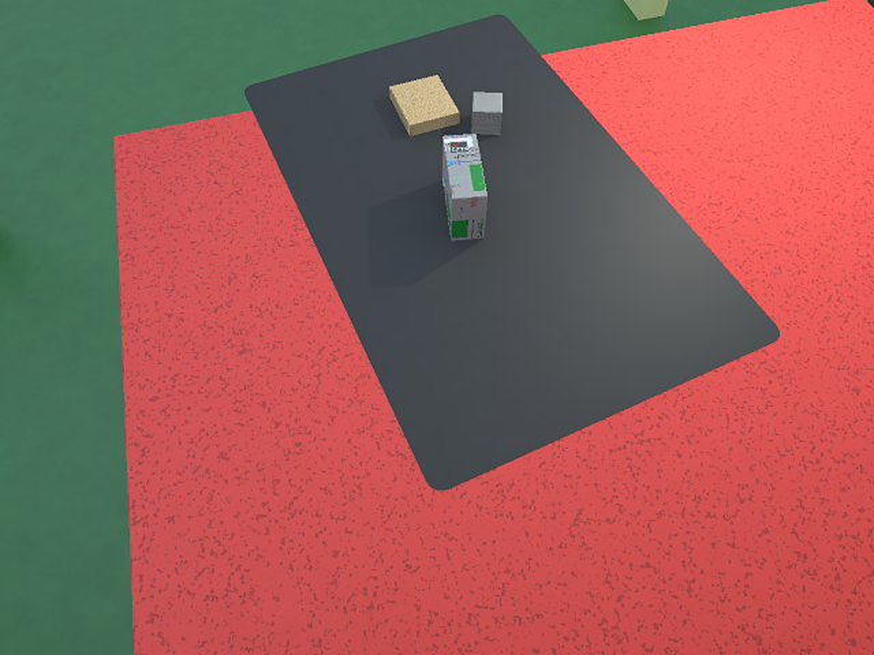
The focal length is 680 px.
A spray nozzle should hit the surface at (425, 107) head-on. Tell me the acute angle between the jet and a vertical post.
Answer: 0°.
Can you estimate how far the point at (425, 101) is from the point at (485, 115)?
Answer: 92 millimetres.
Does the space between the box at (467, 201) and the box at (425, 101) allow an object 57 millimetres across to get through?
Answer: Yes.
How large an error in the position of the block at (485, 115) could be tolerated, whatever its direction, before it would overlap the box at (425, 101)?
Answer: 17 millimetres.
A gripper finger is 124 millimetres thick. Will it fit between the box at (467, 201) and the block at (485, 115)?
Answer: No.
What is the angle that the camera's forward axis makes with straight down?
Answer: 33°.
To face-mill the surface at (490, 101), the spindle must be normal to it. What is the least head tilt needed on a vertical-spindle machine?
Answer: 0°.
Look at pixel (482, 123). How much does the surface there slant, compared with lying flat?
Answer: 90°.
